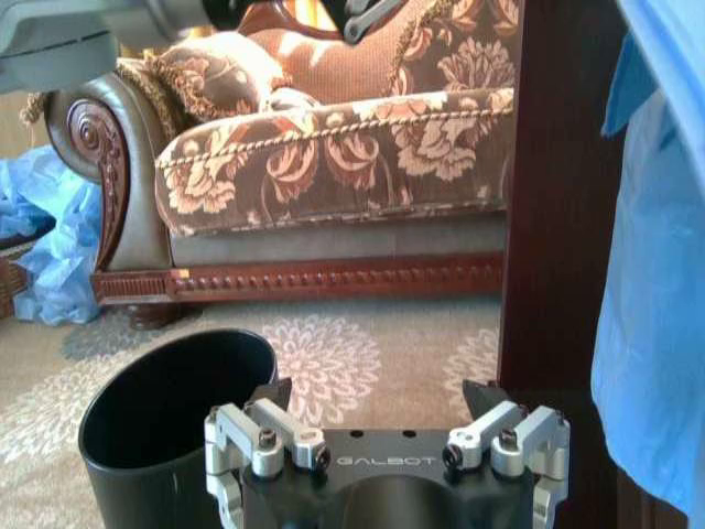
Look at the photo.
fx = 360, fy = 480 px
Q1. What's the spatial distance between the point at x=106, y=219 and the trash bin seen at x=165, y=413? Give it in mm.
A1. Roughly 749 millimetres.

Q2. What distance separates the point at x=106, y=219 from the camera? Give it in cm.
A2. Roughly 104.1 centimetres from the viewpoint.

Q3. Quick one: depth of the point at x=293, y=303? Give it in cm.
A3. 120.9 centimetres from the camera.

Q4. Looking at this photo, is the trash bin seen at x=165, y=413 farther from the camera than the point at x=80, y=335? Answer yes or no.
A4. no

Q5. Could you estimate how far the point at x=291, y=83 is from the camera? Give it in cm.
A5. Maybe 165.0 centimetres.

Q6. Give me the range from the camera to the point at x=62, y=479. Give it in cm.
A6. Roughly 69.9 centimetres.

